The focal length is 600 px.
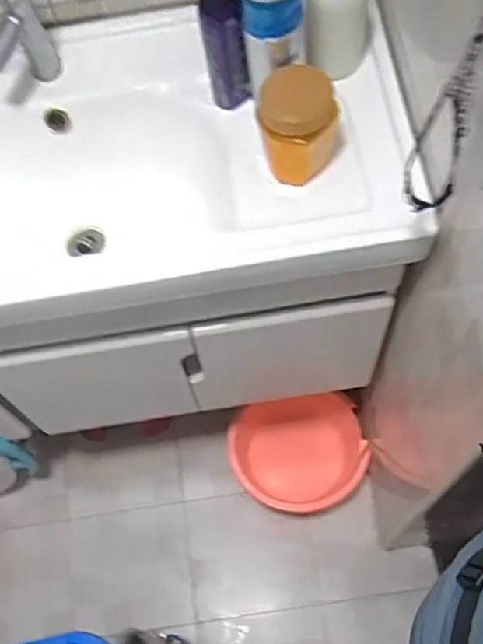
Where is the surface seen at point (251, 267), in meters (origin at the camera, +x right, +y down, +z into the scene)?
(0.013, -0.053, 0.788)

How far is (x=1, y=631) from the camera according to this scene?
1232 millimetres

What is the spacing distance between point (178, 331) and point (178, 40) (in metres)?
0.42

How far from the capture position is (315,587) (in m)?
1.29

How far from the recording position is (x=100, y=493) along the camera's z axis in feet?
4.82

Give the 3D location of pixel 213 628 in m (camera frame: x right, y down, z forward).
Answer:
(-0.067, 0.721, 1.258)

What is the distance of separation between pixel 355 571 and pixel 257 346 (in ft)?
1.98

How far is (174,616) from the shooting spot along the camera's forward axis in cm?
127.5

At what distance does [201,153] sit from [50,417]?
553 mm

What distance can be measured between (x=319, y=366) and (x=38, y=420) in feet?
1.82

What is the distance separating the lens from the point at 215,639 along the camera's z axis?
1.24m

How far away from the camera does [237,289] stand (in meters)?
0.82

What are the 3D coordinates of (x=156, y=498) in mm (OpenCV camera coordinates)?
(-222, 475, 1482)

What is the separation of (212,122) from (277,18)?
0.18m

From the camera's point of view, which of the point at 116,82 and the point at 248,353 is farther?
the point at 248,353

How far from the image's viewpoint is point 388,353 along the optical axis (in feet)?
3.84

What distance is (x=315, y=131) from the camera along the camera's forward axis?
78.6 centimetres

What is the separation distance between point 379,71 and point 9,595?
1237mm

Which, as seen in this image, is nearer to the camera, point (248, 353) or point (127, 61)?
point (127, 61)

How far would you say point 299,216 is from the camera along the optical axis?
0.84 metres
